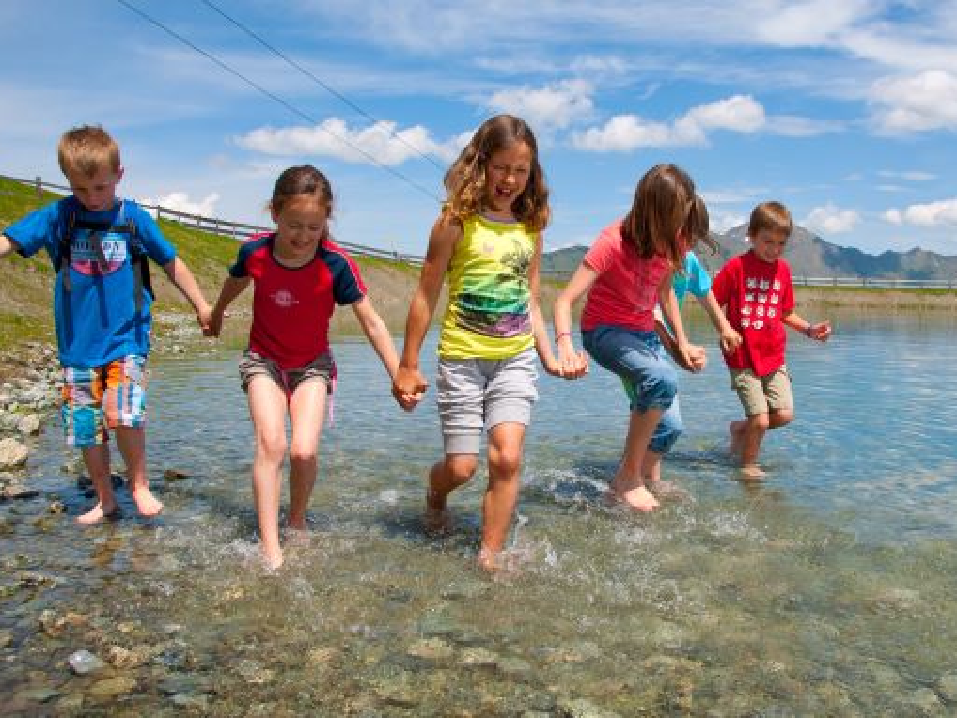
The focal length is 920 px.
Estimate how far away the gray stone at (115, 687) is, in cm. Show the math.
Edges: (88, 692), (136, 681)
Actual span ≈ 18.1 cm
Apparent span = √((136 − 88)² + (692 − 681)²) = 49 px
Depth = focal length × actual span / apparent span = 920 × 18.1 / 49 = 339.8 cm
